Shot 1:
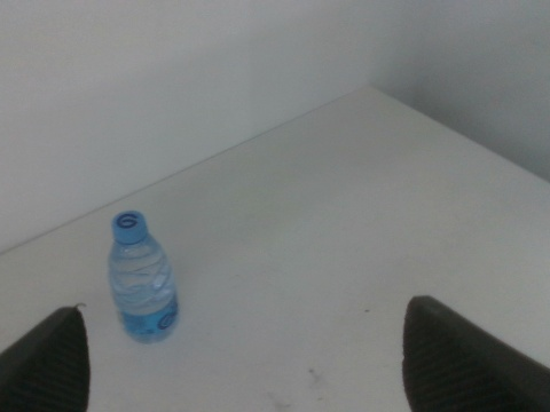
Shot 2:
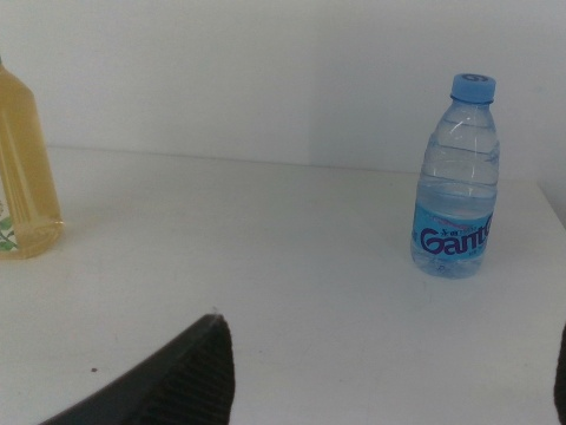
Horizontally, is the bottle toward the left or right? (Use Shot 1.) left
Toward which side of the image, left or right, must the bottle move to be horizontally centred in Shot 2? left
